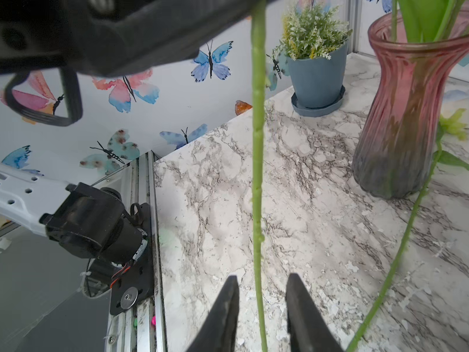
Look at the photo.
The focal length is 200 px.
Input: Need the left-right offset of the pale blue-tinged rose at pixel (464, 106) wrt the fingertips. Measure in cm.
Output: 33 cm right or so.
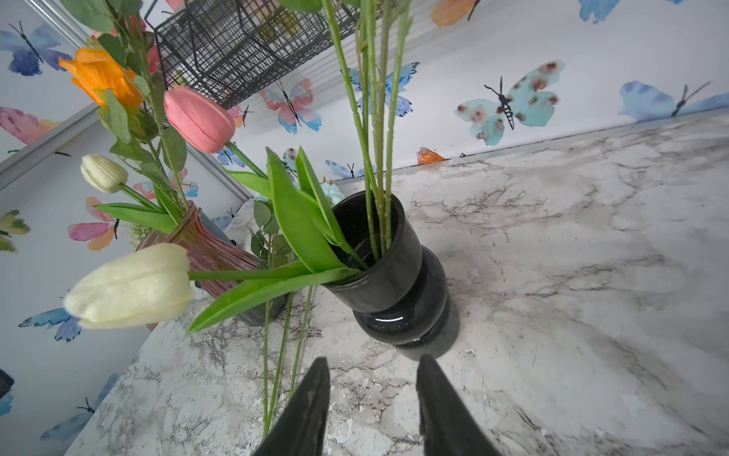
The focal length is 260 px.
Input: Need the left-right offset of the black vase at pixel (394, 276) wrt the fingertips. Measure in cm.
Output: 2 cm right or so.
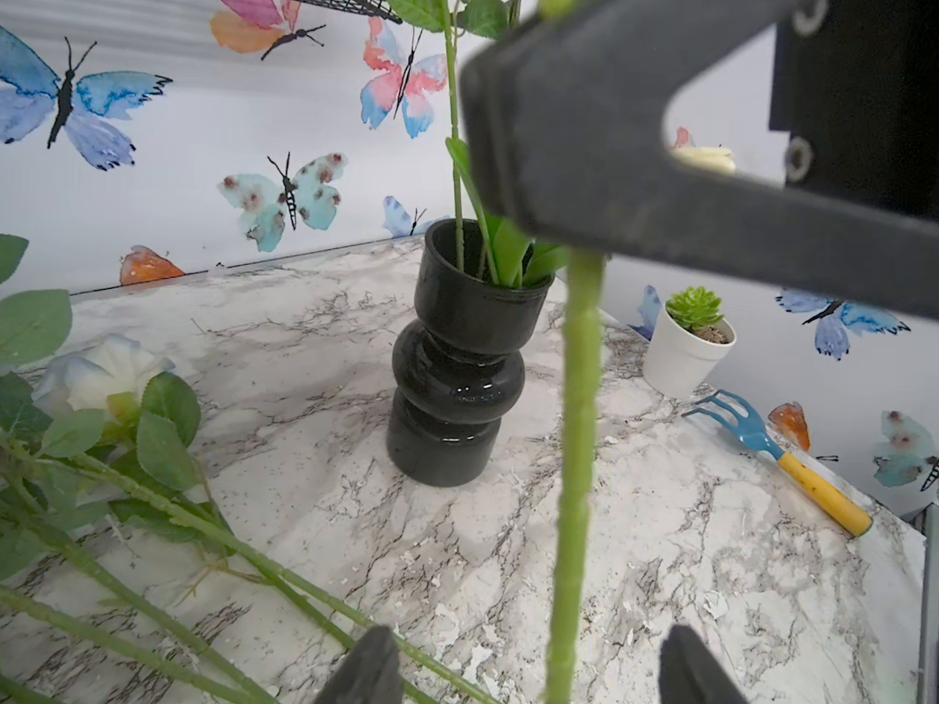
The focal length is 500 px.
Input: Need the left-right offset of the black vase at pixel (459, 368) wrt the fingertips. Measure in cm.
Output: 4 cm left or so.
